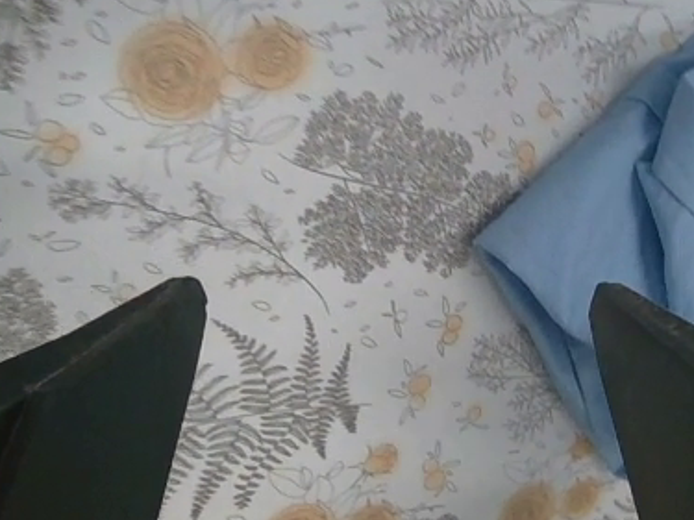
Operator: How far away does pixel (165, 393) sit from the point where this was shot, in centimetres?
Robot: Close to 13.1 centimetres.
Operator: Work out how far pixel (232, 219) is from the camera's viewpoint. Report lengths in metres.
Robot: It's 0.317 metres away.
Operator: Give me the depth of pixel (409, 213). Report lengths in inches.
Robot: Roughly 13.8 inches.
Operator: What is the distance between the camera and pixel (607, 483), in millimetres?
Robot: Looks like 462 millimetres.
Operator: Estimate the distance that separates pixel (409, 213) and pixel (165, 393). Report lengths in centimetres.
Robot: About 23.2 centimetres apart.
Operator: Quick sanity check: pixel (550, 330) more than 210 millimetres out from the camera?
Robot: Yep
